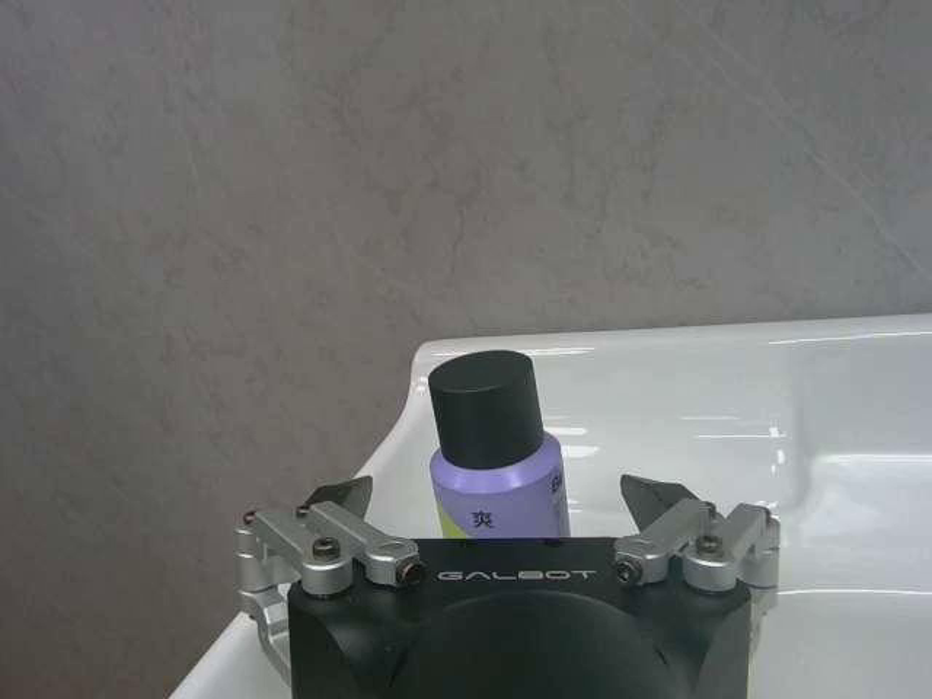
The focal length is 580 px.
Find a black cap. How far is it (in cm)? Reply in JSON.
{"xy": [484, 392], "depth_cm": 16.8}
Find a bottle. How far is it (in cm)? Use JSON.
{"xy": [497, 465], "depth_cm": 17.3}
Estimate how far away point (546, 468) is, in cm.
17.6
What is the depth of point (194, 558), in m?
0.567
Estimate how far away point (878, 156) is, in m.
0.268
